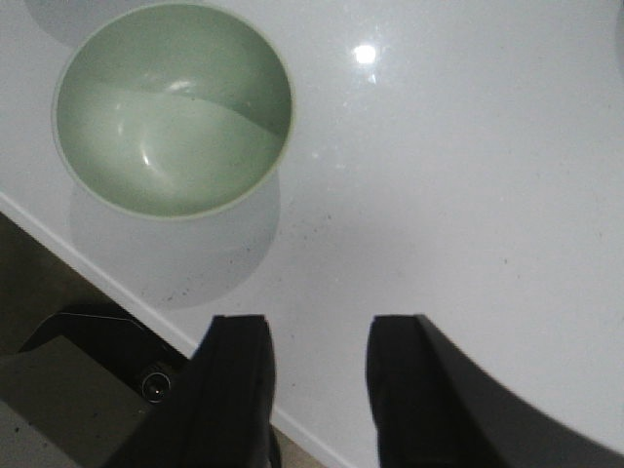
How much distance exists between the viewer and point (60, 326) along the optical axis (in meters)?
0.935

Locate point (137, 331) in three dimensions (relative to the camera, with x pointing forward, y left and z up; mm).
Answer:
(945, 335, -214)

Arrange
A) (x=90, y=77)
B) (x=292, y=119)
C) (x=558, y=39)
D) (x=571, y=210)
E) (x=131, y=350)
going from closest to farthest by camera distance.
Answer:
(x=292, y=119), (x=90, y=77), (x=571, y=210), (x=558, y=39), (x=131, y=350)

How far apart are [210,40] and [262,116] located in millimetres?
56

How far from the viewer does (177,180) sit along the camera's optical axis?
0.313 metres

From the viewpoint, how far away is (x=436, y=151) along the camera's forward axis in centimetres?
33.5

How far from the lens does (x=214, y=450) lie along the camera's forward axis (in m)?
0.072

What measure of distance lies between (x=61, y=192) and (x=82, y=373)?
597mm

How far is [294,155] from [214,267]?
9.3 cm

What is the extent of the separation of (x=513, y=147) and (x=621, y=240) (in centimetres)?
9.4

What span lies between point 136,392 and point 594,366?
0.767 m

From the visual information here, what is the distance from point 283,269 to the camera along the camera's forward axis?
0.313 meters

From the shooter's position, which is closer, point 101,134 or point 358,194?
point 101,134

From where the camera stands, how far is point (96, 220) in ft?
1.029

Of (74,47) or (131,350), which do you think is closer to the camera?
(74,47)

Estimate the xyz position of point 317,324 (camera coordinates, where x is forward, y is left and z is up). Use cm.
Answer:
(30.6, -0.5, -6.5)

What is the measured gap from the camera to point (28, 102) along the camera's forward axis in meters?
0.329

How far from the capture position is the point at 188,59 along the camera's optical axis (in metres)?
0.311

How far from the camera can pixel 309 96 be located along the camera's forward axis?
339mm

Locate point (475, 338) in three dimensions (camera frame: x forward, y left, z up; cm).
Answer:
(30.9, -10.6, -7.4)

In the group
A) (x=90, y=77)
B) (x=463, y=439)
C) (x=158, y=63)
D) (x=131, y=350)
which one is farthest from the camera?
(x=131, y=350)

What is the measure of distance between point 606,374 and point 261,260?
23.1cm
